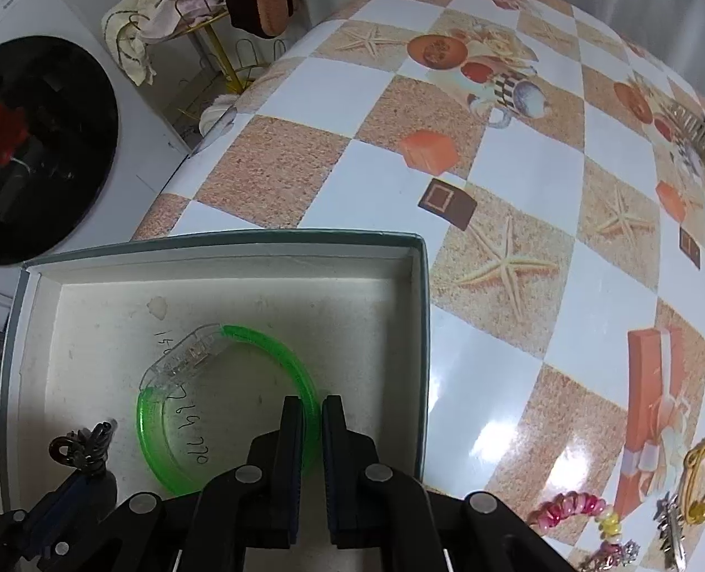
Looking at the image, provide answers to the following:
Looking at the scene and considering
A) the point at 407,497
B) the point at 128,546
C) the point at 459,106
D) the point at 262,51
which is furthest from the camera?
the point at 262,51

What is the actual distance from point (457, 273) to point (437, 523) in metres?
0.105

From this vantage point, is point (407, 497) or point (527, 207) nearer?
point (407, 497)

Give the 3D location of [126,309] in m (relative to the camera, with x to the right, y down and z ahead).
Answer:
(-0.115, 0.009, 0.147)

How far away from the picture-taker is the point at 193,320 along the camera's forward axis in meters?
0.141

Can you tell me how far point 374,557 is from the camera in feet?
0.345

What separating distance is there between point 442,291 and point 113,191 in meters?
0.863

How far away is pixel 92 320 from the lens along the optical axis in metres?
0.147

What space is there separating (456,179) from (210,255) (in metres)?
0.120

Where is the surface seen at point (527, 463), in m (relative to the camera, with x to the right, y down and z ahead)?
(0.077, 0.071, 0.116)

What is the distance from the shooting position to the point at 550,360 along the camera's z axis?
12.9 cm

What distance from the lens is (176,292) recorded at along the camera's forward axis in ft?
0.482

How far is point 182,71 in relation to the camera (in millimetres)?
905

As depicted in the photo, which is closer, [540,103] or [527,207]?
[527,207]

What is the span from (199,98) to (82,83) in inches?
24.39

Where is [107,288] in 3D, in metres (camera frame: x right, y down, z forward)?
(-0.133, -0.002, 0.153)

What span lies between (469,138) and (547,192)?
0.167 feet

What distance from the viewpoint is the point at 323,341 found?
0.136 meters

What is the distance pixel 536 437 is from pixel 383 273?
0.096 meters

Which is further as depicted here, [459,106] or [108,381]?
[459,106]

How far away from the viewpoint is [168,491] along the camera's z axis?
0.381 feet

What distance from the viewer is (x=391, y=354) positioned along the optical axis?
0.433 ft

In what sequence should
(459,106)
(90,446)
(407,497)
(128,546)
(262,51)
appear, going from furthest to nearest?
1. (262,51)
2. (459,106)
3. (90,446)
4. (407,497)
5. (128,546)
